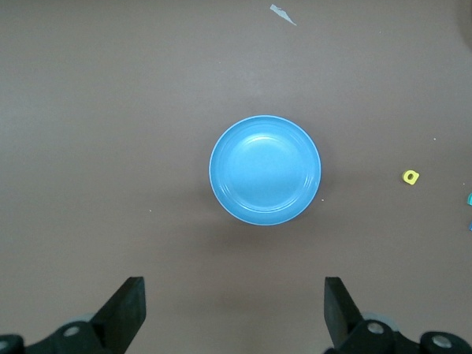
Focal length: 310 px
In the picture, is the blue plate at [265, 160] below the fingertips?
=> no
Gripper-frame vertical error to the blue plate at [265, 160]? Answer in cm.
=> 4.2 centimetres up
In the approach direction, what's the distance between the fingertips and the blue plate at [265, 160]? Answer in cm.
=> 40.0 centimetres
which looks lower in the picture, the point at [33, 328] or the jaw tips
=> the point at [33, 328]
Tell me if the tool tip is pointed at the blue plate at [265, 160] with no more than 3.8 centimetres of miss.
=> no
